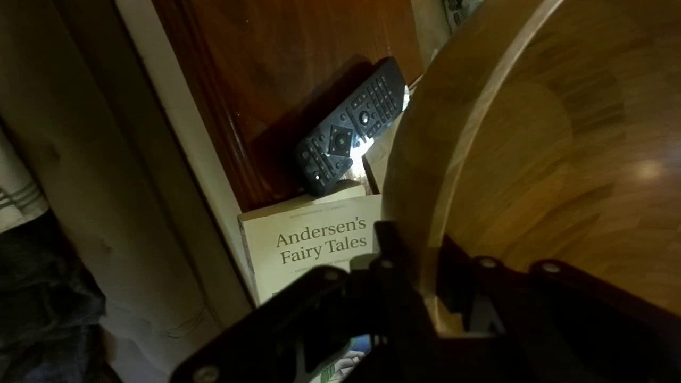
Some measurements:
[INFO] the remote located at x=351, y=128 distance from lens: 37 cm
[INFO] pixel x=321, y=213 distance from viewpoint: 34 cm
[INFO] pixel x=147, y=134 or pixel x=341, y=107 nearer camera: pixel x=341, y=107
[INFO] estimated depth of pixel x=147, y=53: 60 cm
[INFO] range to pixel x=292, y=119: 35 cm
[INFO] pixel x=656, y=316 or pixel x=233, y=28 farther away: pixel x=233, y=28
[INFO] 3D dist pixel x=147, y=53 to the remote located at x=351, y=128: 41 cm
